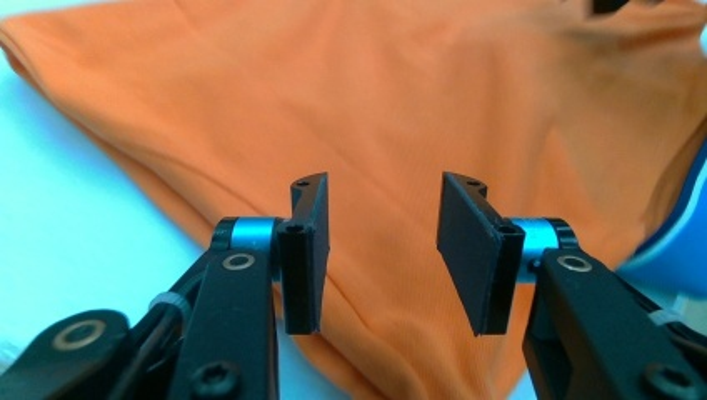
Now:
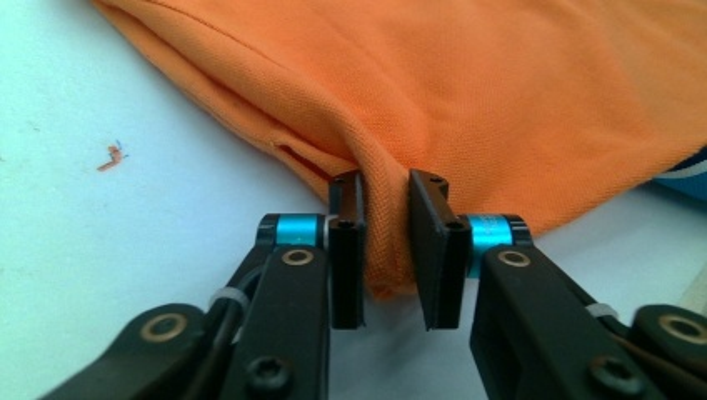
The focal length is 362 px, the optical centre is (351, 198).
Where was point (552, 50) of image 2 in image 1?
[525, 146]
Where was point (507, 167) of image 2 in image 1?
hidden
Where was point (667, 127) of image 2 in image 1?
[623, 218]
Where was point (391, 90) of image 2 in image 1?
[399, 216]
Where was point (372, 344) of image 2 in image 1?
out of view
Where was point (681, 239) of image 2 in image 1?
hidden
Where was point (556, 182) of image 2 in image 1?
hidden
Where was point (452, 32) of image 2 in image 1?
[439, 137]
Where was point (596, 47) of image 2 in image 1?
[560, 140]
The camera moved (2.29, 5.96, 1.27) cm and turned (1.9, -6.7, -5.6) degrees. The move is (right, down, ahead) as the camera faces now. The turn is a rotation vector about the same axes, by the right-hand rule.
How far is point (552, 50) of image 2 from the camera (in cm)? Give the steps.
Same point in image 1: (525, 146)
Lens distortion: small
Without the rotation = (525, 146) rotated by (-1.9, 6.7, 5.6) degrees = (584, 176)
Shift in y = 176 - 50 = 126 px
Pixels from centre = 176 - 198 = -22 px
Depth = (focal length * move down - pixels from centre * move ahead) / shift = (362 * 5.96 - (-22) * 1.27) / 126 = (2157.52 - (-27.94)) / 126 = 2185.46 / 126 = 17.3 cm
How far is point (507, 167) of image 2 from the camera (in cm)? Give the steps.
Same point in image 1: hidden, so can't triangulate
Estimated depth ~ 12.5 cm
